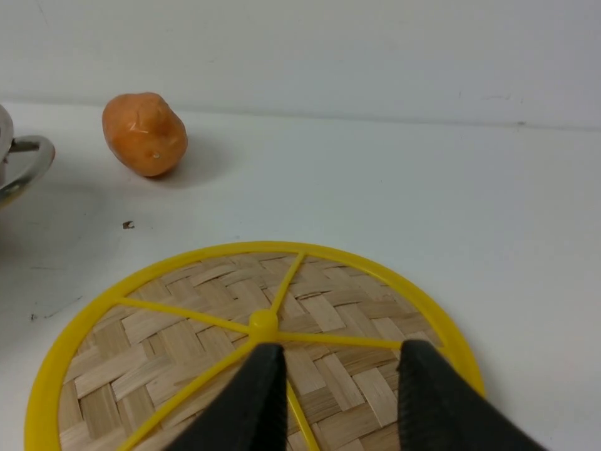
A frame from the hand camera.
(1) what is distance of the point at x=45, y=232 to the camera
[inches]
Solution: 17 in.
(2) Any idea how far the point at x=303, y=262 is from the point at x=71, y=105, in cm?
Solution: 37 cm.
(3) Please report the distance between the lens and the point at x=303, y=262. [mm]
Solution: 365 mm.
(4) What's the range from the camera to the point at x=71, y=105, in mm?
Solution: 607 mm.
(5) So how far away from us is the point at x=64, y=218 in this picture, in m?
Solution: 0.43 m.
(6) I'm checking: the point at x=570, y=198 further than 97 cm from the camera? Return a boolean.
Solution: False
